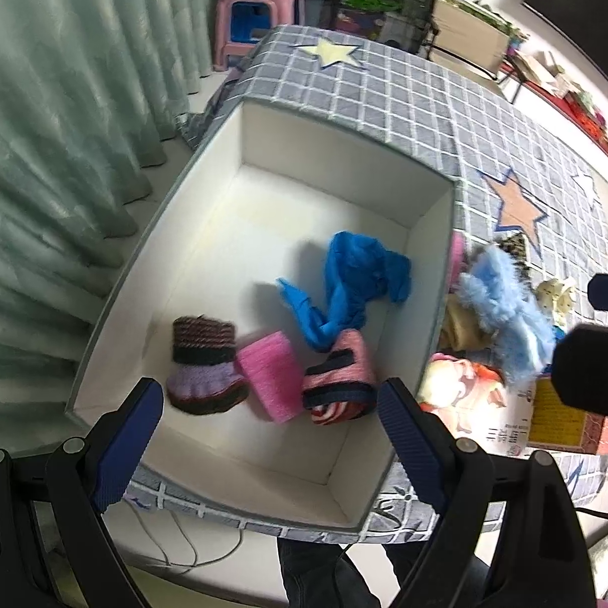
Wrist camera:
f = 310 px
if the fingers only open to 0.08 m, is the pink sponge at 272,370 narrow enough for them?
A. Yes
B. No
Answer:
A
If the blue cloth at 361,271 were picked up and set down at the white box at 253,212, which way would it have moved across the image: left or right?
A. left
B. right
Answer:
A
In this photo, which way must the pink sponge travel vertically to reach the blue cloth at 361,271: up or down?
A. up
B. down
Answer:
A
